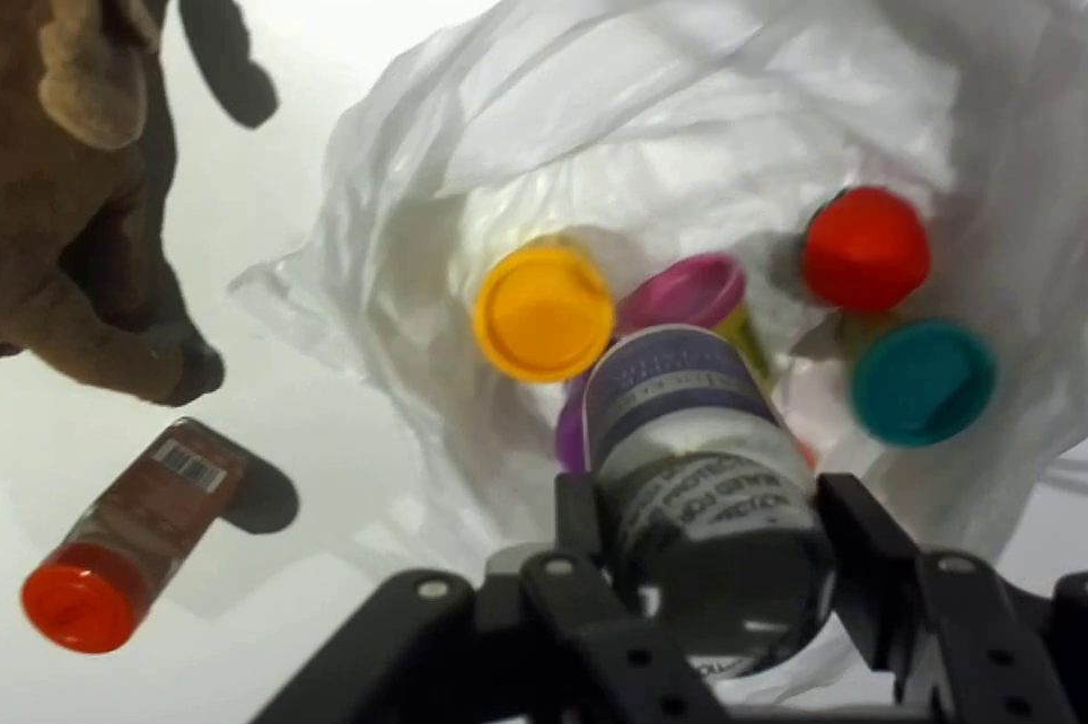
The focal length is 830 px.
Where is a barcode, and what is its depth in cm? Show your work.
Pixel: (190, 466)
Opposite edges: (160, 448), (218, 483)
Apparent size = √((218 - 160)² + (483 - 448)²) = 68 px
Actual size ≈ 2.9 cm
Distance = focal length · actual size / apparent size = 830 · 2.9 / 68 = 35.4 cm
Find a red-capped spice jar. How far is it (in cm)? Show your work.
Pixel: (139, 528)
Opposite edges: (50, 639), (226, 438)
Apparent size = √((226 - 50)² + (639 - 438)²) = 267 px
Actual size ≈ 11.4 cm
Distance = focal length · actual size / apparent size = 830 · 11.4 / 267 = 35.4 cm
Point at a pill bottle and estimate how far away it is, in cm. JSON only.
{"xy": [695, 439], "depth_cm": 15.3}
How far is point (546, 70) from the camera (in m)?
0.270
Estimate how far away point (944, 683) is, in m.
0.094
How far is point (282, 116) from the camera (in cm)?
32.8
